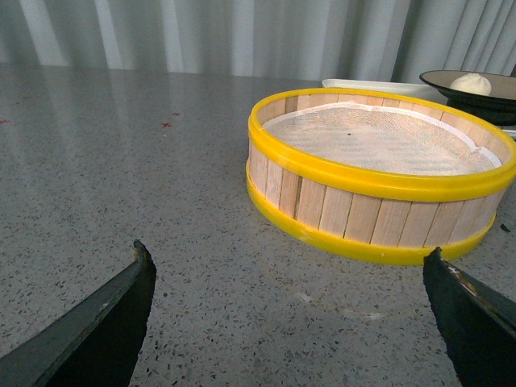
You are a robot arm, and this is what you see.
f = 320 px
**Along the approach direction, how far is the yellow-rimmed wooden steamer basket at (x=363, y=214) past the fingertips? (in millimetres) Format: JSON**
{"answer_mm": 93}

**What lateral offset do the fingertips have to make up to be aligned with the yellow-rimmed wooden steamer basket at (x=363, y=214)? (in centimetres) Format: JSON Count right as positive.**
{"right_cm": 5.8}

